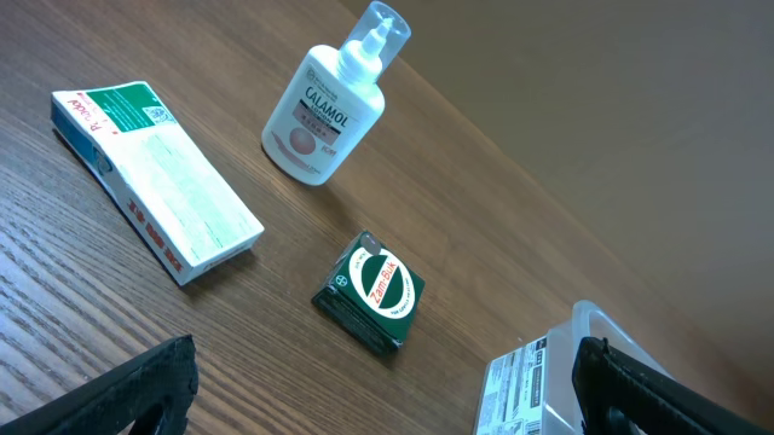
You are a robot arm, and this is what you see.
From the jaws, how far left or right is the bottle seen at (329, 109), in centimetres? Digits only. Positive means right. -3.8
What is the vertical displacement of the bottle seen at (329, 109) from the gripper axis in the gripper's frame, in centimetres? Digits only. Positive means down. -2.3
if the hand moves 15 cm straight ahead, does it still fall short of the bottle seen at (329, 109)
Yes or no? yes
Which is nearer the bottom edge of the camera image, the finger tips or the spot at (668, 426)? the spot at (668, 426)
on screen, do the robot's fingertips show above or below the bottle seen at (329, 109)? below
